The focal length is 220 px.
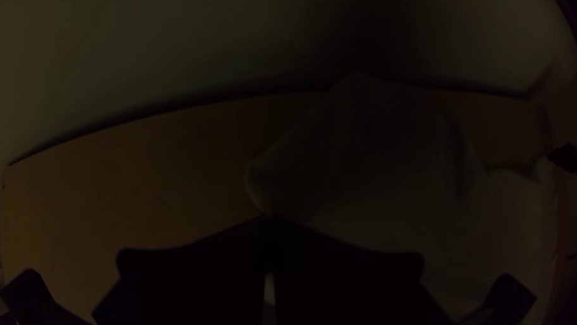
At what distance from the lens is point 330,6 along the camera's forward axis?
11.8 cm

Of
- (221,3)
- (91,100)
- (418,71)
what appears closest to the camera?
(221,3)

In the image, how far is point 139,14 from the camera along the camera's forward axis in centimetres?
8.5

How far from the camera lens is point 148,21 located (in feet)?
0.30

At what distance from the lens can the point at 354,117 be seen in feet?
0.45

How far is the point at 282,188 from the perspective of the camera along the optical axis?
11.5 cm

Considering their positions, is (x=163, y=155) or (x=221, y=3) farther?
(x=163, y=155)

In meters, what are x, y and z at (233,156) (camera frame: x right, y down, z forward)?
(-0.034, -0.004, 0.133)

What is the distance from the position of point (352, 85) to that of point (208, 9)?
0.11m

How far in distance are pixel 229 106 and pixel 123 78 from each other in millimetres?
91

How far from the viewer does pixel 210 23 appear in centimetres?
11.1

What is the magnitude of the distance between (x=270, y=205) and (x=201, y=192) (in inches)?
1.76

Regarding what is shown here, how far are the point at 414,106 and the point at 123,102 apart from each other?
0.24m

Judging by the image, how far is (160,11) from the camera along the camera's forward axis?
0.295 ft

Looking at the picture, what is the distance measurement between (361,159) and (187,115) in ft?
0.39

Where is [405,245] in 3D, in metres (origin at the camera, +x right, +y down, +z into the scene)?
(0.073, 0.050, 0.114)

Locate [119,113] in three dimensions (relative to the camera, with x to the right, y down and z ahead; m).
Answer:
(-0.149, -0.045, 0.150)

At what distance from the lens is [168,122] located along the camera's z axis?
0.449 feet

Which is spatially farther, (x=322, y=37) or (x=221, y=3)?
(x=322, y=37)

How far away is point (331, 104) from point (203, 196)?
9.8 centimetres

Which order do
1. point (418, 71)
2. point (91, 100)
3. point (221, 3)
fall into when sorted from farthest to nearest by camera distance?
point (418, 71), point (91, 100), point (221, 3)

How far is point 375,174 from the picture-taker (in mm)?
125
